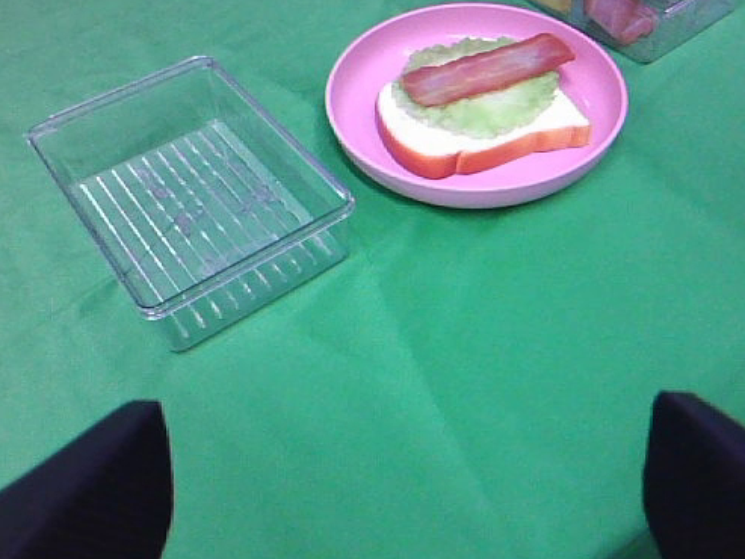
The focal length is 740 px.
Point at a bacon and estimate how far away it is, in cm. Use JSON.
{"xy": [493, 70], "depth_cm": 54.1}
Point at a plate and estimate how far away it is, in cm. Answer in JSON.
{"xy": [375, 58], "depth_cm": 57.4}
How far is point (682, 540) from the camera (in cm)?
10.8
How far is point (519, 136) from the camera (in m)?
0.505
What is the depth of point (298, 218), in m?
0.489
